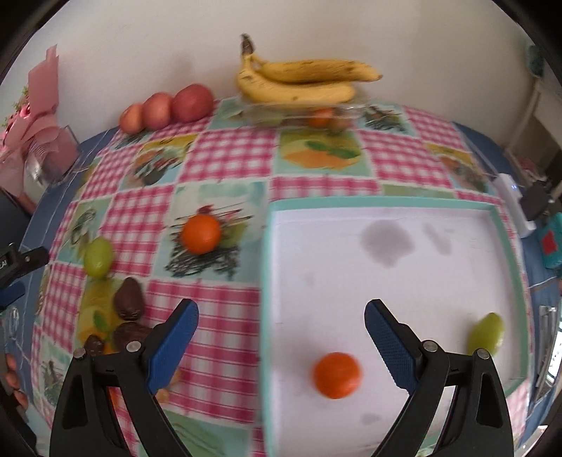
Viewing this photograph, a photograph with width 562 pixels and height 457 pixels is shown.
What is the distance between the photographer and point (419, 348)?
0.209 ft

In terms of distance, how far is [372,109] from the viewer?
0.321 meters

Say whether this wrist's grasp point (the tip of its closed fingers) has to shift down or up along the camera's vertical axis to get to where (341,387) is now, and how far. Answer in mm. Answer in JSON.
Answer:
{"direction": "down", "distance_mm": 62}

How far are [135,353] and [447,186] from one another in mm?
343

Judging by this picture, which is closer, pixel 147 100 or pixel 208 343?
pixel 208 343

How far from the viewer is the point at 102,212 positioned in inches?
9.77

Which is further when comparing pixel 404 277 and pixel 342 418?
pixel 404 277

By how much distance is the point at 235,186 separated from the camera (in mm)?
239

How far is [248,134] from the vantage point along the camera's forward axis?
29.1 centimetres

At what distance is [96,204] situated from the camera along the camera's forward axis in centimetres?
25.8

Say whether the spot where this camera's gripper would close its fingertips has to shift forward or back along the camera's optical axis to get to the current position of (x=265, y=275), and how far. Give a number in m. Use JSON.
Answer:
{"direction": "forward", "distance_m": 0.032}

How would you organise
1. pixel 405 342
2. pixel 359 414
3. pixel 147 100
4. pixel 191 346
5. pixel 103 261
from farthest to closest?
pixel 147 100, pixel 103 261, pixel 191 346, pixel 359 414, pixel 405 342

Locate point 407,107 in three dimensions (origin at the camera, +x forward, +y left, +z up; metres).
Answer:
(0.326, -0.264, 0.277)

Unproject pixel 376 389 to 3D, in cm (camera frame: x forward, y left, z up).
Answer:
(13.4, -8.0, -12.2)

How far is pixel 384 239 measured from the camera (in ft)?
0.643

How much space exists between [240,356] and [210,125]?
348 mm

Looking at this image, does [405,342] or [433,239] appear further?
[433,239]

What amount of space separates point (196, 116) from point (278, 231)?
288 mm

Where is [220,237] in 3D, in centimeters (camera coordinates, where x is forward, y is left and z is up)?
(21.4, 6.0, 0.4)

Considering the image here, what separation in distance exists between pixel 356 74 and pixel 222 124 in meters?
0.231

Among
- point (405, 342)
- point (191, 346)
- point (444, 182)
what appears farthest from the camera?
point (444, 182)

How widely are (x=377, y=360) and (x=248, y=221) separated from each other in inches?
7.08

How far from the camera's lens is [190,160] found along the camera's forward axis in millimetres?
270

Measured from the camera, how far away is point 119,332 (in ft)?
0.468

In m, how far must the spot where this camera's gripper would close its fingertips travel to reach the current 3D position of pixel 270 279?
0.051

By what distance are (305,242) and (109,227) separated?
0.267m

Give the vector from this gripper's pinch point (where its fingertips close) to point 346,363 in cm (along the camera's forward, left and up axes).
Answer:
(-0.3, -4.4, -4.7)
